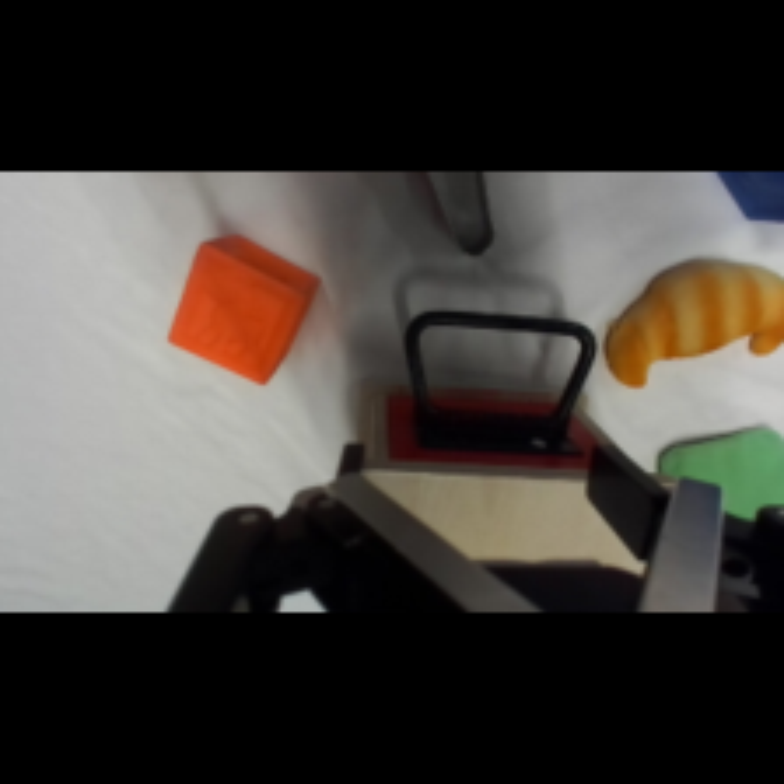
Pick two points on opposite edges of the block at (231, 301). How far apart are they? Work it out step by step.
Actual span ≈ 5.7 cm
Edge pixels: (186, 281), (294, 331)
Span in pixels = sqrt((294 - 186)^2 + (331 - 281)^2) = 119 px
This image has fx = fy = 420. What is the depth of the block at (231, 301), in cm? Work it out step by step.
Distance = focal length * actual span / span in pixels = 420 * 5.7 / 119 = 20.1 cm
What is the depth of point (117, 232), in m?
0.249
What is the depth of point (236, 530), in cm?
9.5
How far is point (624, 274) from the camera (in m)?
0.262
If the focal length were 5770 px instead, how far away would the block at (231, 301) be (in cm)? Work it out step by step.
Distance = focal length * actual span / span in pixels = 5770 * 5.7 / 119 = 276.4 cm
